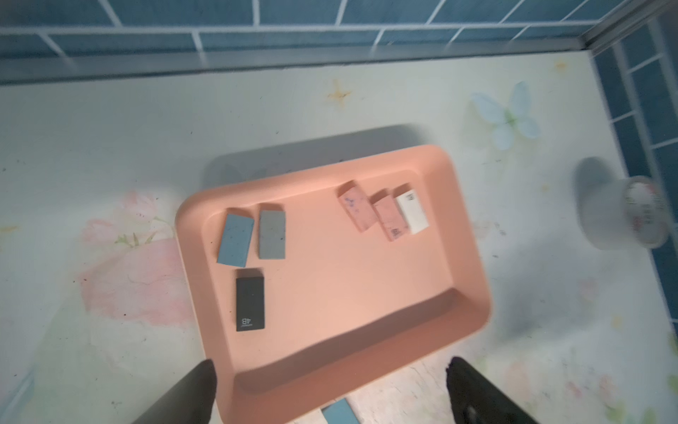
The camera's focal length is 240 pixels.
The depth of the salmon-pink storage box at [370, 301] is 257 mm.
The span of the black eraser at [248, 286] from edge to edge is 25 mm.
In reality, the blue eraser at [238, 227] is 25 mm wide.
Measured point to point, the blue eraser at [238, 227] and the salmon-pink storage box at [370, 301] are 154 mm apart.
Along the camera's viewing axis, the black eraser at [248, 286] is 222 mm out.
The image puts the blue eraser at [238, 227] at a depth of 225 mm.
